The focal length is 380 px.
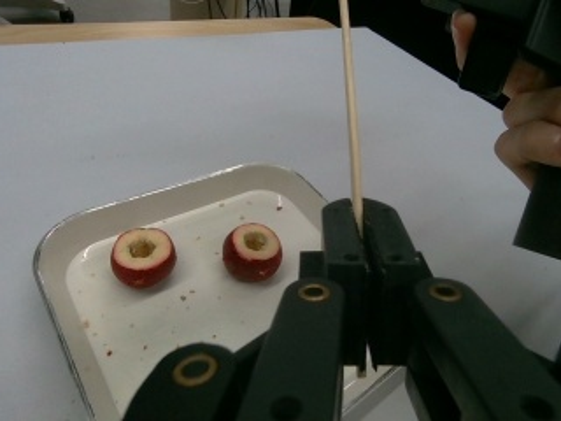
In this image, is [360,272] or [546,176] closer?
[360,272]

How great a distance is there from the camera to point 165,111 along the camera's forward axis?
314 millimetres

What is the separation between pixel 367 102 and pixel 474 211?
0.17m

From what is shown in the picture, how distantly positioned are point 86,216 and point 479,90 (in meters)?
0.19

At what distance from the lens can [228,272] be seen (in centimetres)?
20.8

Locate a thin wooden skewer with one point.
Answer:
[347,97]

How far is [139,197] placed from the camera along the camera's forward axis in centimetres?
21.6

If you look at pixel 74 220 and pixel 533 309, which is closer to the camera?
pixel 74 220

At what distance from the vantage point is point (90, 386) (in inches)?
5.89

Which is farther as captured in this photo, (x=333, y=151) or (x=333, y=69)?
(x=333, y=69)

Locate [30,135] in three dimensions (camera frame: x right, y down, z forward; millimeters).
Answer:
(-165, -50, 268)

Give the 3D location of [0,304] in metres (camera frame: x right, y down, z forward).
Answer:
(-0.125, 0.042, 0.182)

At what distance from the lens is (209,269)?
0.21 metres

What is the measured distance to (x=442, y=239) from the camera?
0.842 feet

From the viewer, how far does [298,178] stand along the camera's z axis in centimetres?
24.9

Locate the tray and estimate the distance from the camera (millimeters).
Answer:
(56,255), 192 millimeters

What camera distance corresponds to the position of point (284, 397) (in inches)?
1.91

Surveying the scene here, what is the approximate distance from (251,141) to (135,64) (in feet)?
0.49

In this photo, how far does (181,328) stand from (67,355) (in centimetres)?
4.6
